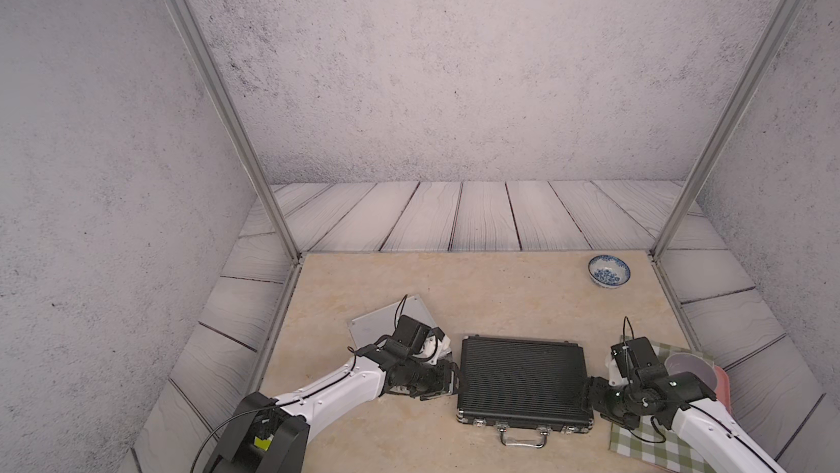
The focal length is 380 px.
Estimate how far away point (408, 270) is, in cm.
119.2
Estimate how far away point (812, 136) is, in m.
0.727
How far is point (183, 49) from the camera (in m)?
0.785
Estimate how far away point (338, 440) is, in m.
0.864
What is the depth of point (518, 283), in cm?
116.1
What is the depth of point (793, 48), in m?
0.762
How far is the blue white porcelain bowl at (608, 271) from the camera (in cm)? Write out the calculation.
Edge pixels: (589, 262), (626, 280)
Physical size ~ 12.0 cm
Size in pixels = sqrt((626 - 589)**2 + (280 - 262)**2) = 41 px
Distance from the camera = focal length * physical size / size in pixels = 380 * 12.0 / 41 = 111.2 cm
